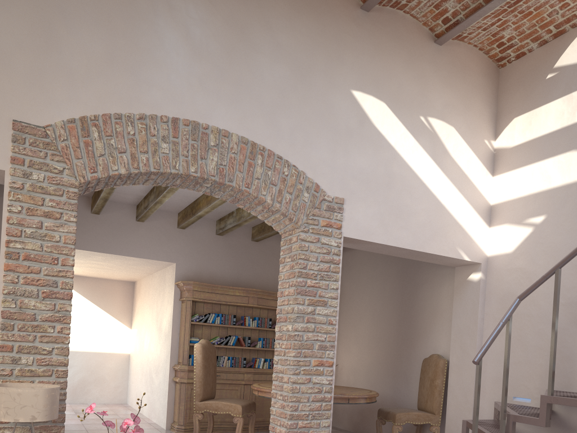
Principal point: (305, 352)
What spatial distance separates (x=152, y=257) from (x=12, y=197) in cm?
331

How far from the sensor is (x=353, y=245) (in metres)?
5.04

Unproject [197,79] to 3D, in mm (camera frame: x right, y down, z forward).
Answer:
(-843, -2126, 3975)

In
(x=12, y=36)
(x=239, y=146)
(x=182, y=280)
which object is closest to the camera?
(x=12, y=36)

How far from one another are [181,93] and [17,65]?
3.59ft

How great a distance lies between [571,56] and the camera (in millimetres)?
4826

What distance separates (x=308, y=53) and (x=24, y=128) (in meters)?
2.42

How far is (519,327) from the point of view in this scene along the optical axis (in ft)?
17.0

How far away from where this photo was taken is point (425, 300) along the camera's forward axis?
21.1 ft

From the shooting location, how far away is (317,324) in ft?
15.0

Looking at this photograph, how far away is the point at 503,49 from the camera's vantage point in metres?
5.32

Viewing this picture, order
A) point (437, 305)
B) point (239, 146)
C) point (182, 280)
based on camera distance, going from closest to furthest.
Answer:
point (239, 146)
point (437, 305)
point (182, 280)

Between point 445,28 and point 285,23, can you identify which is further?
point 445,28

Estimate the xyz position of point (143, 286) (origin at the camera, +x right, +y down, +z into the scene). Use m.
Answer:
(-2.73, -1.12, 8.61)

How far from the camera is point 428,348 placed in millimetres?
6320

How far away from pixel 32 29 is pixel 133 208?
3.16 meters

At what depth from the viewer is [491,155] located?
219 inches

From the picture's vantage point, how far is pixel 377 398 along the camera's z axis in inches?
282

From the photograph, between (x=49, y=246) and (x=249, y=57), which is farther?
(x=249, y=57)

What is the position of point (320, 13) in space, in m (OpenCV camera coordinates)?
(0.13, -2.97, 4.48)

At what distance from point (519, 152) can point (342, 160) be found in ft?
6.60

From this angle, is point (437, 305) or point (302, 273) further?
point (437, 305)

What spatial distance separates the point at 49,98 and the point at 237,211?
119 inches
